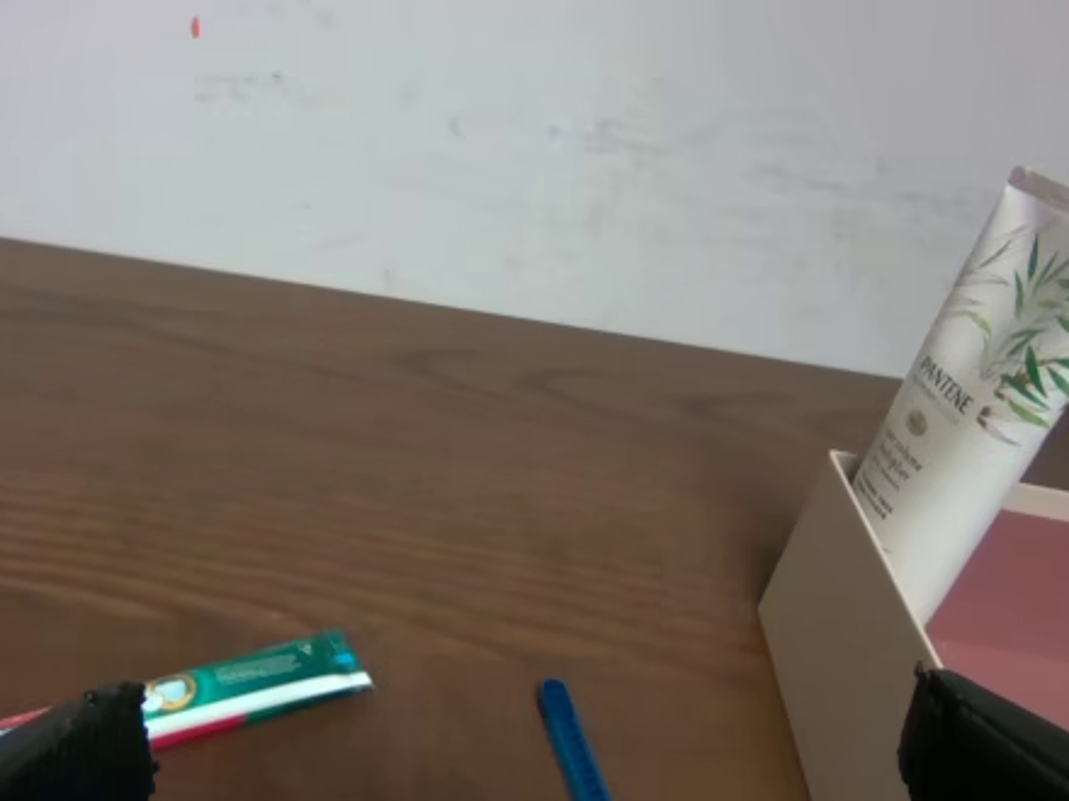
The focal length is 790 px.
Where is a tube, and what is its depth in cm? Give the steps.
Pixel: (1065, 263)
Endpoints: (916, 358), (1048, 429)
Size in the image = √((1048 - 916)² + (429 - 358)²) = 150 px
True size ≈ 4.7 cm
Depth = focal length · true size / size in the image = 790 · 4.7 / 150 = 24.8 cm
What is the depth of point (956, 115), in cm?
53.5
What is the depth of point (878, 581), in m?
0.265
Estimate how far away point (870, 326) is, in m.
0.621
